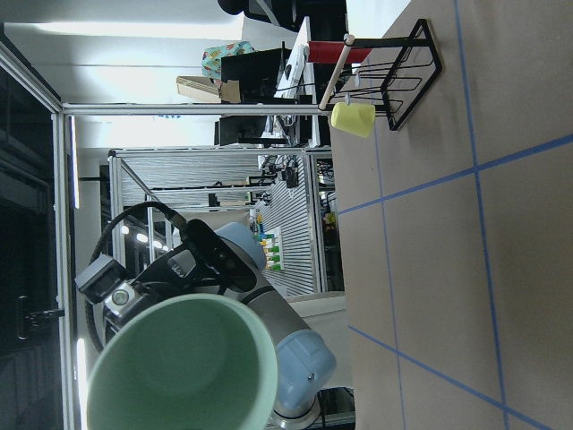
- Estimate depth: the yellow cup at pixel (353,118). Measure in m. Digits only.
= 0.915
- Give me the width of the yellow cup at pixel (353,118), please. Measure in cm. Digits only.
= 6.6
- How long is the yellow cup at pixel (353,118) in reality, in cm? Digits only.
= 9.4
